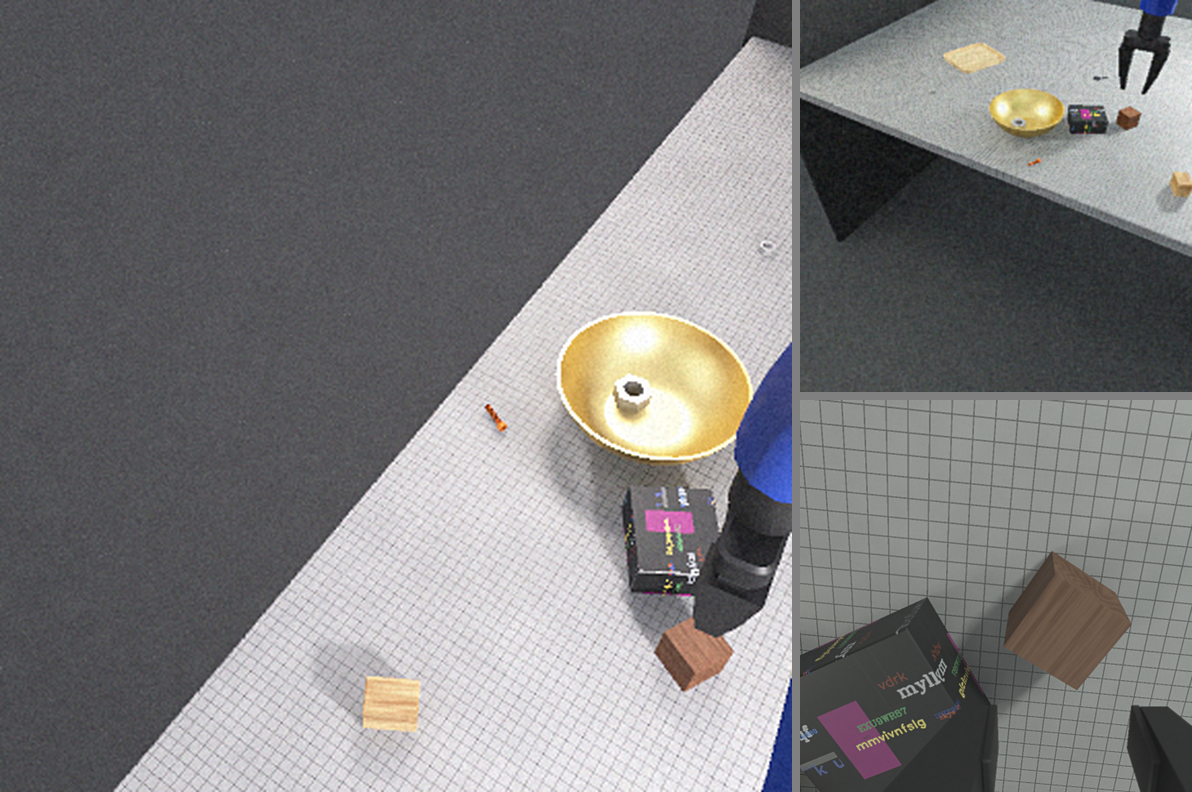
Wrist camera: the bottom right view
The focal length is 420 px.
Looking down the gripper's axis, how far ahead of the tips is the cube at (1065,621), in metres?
0.056

